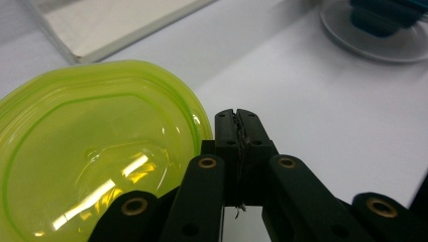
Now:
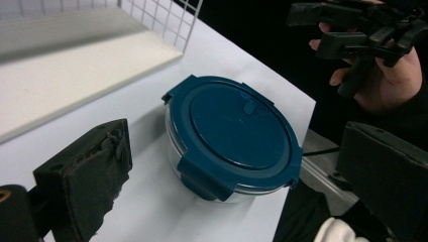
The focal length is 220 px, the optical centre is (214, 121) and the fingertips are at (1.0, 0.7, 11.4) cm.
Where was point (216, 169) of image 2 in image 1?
out of view
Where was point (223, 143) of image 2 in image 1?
out of view
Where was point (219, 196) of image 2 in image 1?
[403, 23]
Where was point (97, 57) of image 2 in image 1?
out of view
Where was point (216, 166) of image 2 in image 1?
out of view
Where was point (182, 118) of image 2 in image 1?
out of view
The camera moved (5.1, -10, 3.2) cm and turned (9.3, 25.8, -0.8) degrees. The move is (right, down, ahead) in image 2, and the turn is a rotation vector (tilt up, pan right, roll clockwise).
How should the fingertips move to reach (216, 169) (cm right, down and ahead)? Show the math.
Same point in image 1: out of view, so can't triangulate
Estimated depth ~ 17.9 cm
Right of the camera = (x - centre x) * depth / focal length = (216 - 214) * 17.9 / 220 = 0.2 cm
Down from the camera = (y - centre y) * depth / focal length = (169 - 121) * 17.9 / 220 = 3.9 cm
Offset = (right, down, depth) - fingertips = (0.2, 3.9, 17.9) - (1.0, 0.7, 11.4) = (-0.8, 3.2, 6.5) cm
Between the fingers? no
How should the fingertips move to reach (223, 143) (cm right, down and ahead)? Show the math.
Same point in image 1: out of view, so can't triangulate
Estimated depth ~ 19.9 cm
Right of the camera = (x - centre x) * depth / focal length = (223 - 214) * 19.9 / 220 = 0.8 cm
Down from the camera = (y - centre y) * depth / focal length = (143 - 121) * 19.9 / 220 = 2.0 cm
Offset = (right, down, depth) - fingertips = (0.8, 2.0, 19.9) - (1.0, 0.7, 11.4) = (-0.2, 1.3, 8.5) cm
Between the fingers? no
